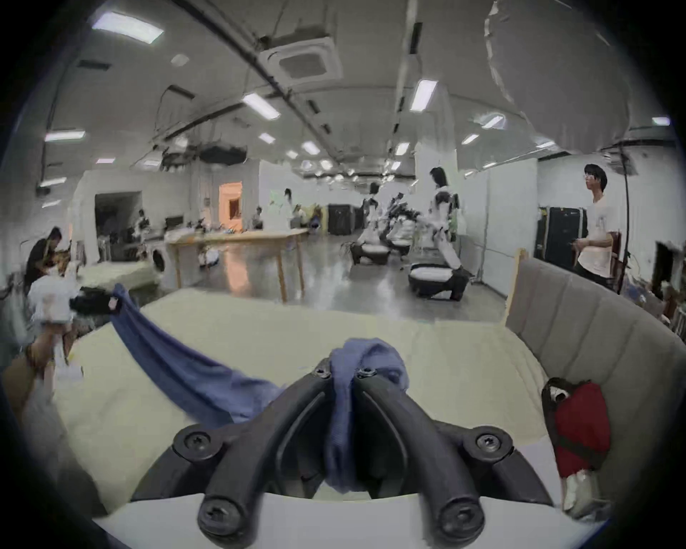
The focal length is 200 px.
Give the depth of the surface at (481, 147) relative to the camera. 19.2 ft.
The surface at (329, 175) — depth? 25.7 ft.
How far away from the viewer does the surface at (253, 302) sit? 3.4 ft.
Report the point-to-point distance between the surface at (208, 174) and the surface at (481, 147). 35.6 ft.
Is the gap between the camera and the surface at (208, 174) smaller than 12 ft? No.
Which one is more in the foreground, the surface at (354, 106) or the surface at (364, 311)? The surface at (364, 311).
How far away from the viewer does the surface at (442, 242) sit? 7.0 ft.
